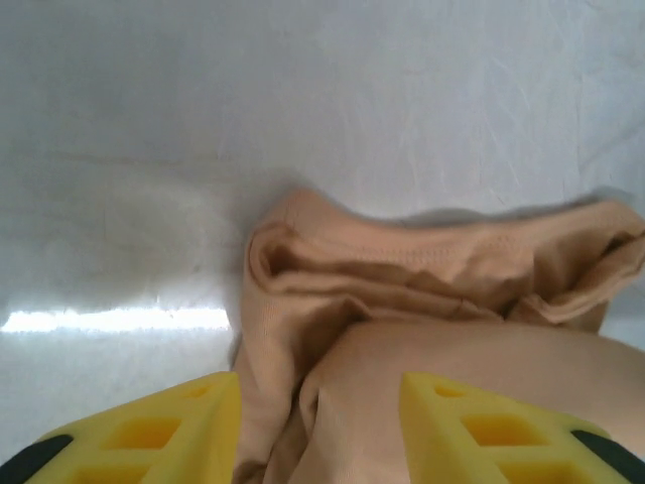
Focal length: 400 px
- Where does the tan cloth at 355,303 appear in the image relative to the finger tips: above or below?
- above
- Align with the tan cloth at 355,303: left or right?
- right
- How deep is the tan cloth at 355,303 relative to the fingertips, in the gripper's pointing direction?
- 0.041 m
